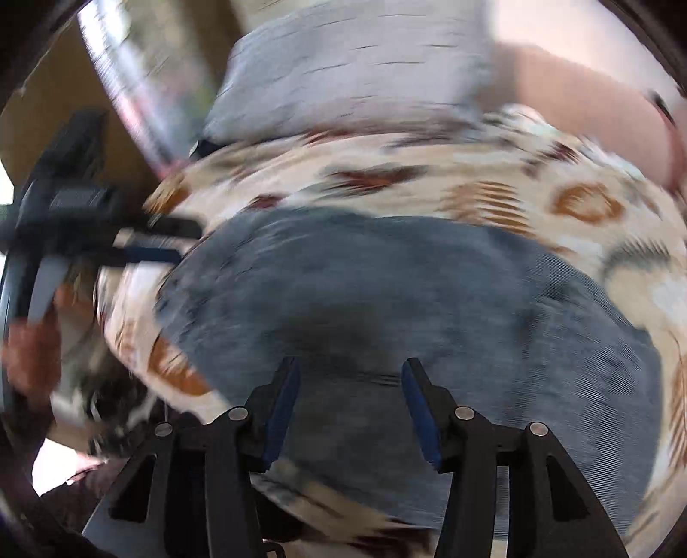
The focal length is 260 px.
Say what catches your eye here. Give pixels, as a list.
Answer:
- pink bolster [580,111]

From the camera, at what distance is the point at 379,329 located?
17.8 cm

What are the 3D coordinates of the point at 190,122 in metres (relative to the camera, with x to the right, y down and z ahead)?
(-0.554, -0.605, 0.659)

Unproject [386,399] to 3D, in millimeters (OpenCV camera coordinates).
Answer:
(24, 67, 157)

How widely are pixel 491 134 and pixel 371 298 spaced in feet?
1.34

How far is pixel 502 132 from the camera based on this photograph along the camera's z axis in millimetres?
365

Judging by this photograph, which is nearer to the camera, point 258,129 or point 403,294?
point 403,294

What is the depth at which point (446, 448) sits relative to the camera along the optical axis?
2.52 inches

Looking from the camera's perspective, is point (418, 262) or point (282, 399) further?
point (418, 262)

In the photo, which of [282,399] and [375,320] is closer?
[282,399]

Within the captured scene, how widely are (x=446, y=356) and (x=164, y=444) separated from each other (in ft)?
0.55

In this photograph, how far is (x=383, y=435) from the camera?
146mm

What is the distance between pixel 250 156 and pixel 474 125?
1.342 ft

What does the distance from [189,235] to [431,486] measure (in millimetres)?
232

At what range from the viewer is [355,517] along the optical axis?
0.14 m

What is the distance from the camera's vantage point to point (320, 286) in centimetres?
19.3

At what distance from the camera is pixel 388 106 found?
0.34 meters

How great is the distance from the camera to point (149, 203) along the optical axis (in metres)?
0.43
